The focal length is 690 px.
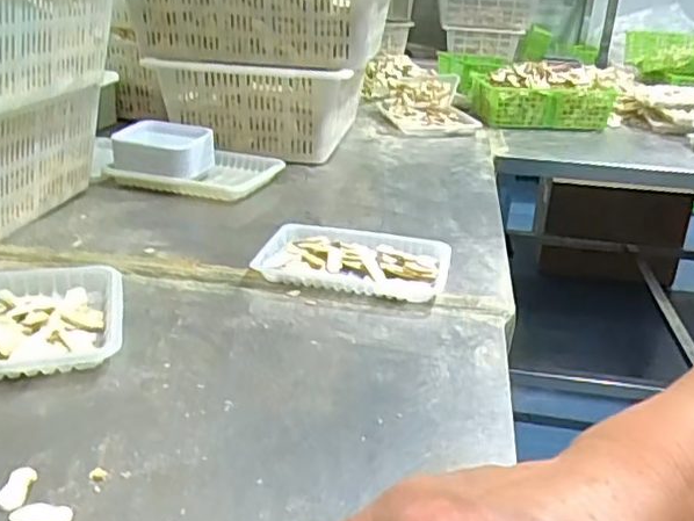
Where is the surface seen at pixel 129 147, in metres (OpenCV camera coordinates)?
(-0.382, -0.198, 1.220)

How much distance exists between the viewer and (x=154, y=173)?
4.043 ft

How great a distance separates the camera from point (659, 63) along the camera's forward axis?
2.163m

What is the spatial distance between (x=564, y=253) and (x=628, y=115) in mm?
910

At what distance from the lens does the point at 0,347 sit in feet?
2.206

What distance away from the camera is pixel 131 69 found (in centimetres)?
166.5

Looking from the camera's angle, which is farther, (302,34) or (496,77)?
(496,77)

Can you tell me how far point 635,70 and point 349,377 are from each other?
6.211 feet

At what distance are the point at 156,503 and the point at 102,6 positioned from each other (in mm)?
771

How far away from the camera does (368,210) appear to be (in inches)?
45.97

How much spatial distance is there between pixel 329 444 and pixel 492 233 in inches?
21.67

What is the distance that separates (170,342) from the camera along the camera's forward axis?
71.5cm

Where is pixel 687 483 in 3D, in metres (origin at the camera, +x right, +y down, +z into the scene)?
(0.111, 0.072, 0.225)

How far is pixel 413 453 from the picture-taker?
0.578 m

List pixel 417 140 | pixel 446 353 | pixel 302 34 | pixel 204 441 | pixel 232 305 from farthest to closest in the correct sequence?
pixel 417 140
pixel 302 34
pixel 232 305
pixel 446 353
pixel 204 441

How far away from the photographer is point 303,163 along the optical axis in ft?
4.633

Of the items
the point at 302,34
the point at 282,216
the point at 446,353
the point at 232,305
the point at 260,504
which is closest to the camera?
the point at 260,504

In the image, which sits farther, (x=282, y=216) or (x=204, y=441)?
(x=282, y=216)

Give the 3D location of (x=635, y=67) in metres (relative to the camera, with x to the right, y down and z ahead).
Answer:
(0.910, -0.608, 2.186)

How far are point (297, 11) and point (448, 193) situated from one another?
1.543ft

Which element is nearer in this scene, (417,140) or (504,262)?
(504,262)

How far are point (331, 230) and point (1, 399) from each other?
489 mm

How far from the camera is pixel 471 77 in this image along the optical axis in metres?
1.963
